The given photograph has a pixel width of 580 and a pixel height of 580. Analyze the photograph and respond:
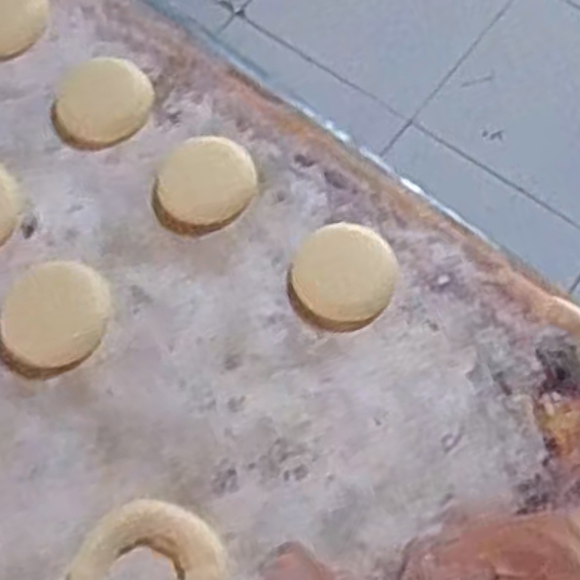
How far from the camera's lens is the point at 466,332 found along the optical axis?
0.52 meters

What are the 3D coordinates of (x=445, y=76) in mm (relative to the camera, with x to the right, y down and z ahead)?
(278, -381, 1656)

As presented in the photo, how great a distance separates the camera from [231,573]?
0.48 meters

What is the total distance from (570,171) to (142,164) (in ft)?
3.76

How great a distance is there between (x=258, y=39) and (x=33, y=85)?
118.2cm

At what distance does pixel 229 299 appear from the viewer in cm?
54.4

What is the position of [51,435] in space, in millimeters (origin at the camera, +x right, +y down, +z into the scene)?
(-129, 79, 522)

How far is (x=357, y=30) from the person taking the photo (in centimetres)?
174.7

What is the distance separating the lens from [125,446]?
519 millimetres

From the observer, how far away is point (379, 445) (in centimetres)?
50.9

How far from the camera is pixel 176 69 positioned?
0.61 meters

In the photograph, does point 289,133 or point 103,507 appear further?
point 289,133

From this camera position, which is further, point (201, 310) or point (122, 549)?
point (201, 310)

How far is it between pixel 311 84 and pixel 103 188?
114.5cm

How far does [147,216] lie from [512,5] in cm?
133.3

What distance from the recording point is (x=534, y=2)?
1715 mm

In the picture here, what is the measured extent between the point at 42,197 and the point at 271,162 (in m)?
0.14

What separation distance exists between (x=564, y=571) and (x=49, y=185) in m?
0.38

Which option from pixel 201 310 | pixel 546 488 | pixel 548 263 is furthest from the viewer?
pixel 548 263

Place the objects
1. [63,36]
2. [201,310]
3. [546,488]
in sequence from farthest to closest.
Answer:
[63,36], [201,310], [546,488]

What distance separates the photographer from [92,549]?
49.1cm

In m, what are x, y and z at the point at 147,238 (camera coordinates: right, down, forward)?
(-0.084, -0.031, 0.565)

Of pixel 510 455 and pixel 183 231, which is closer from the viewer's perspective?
pixel 510 455
